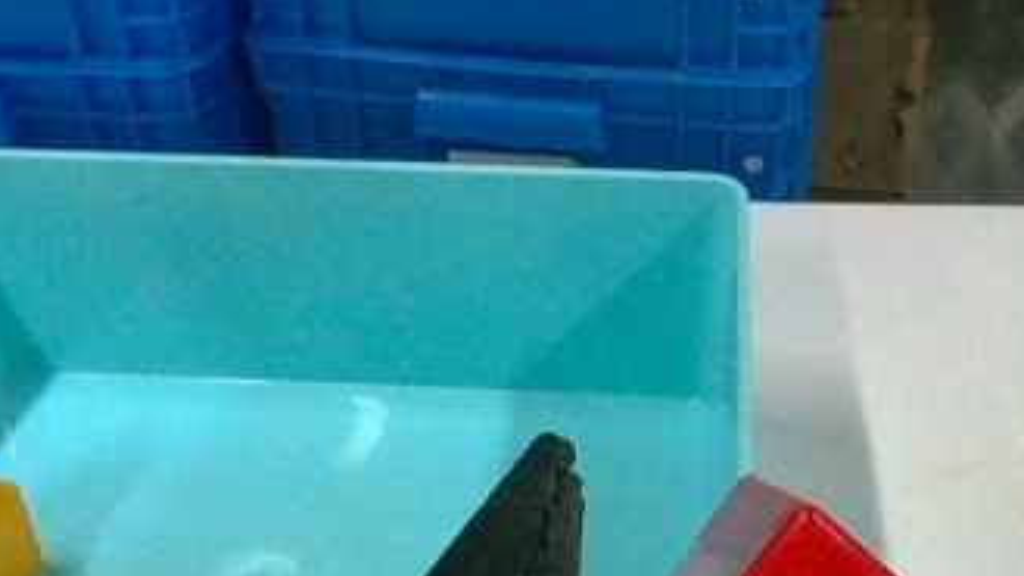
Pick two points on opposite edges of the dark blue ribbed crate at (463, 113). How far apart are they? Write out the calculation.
Real size ≈ 30.7 cm
Endpoints: (268, 101), (809, 135)
Size in pixels = sqrt((809 - 268)^2 + (135 - 101)^2) = 542 px
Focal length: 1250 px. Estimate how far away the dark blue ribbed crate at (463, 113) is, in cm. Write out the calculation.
Depth = focal length * real size / size in pixels = 1250 * 30.7 / 542 = 70.8 cm
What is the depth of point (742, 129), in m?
0.679
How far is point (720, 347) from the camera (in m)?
0.472
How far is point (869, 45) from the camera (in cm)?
109.5
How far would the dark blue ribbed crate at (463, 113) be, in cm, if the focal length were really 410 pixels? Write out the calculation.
Depth = focal length * real size / size in pixels = 410 * 30.7 / 542 = 23.2 cm
